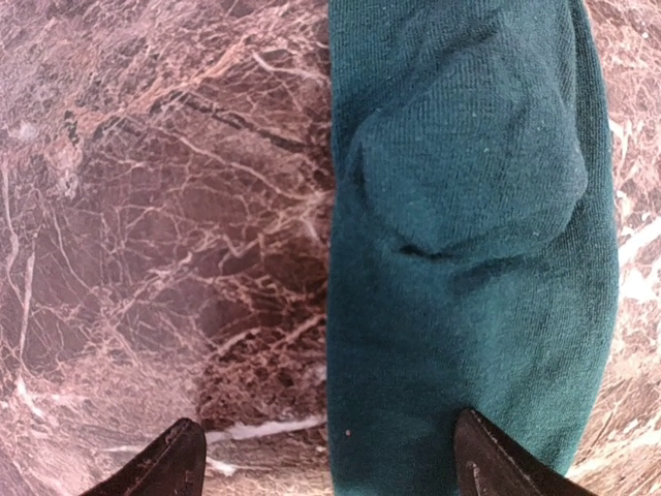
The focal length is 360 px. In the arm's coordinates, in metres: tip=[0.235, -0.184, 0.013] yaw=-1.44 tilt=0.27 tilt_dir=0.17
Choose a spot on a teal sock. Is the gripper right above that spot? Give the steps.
Teal sock: at (473, 283)
Where the gripper would land: (329, 428)
Error right in the image ≈ 0.037 m
Error up in the image ≈ 0.044 m
Image right, in the arm's axes = (cos(yaw), sin(yaw)) = (cos(-1.44), sin(-1.44)) = (0.130, -0.991)
Image up, in the arm's axes = (-sin(yaw), cos(yaw)) = (0.991, 0.130)
Move = error right × image right + error up × image up = 0.037 × (0.130, -0.991) + 0.044 × (0.991, 0.130) = (0.048, -0.031) m
Target = tip + move = (0.235, -0.184) + (0.048, -0.031) = (0.283, -0.215) m
Distance to move = √(0.048² + (-0.031)²) = 0.057 m
Lined up (within 0.02 m)? 0.057 ≥ 0.02, so no
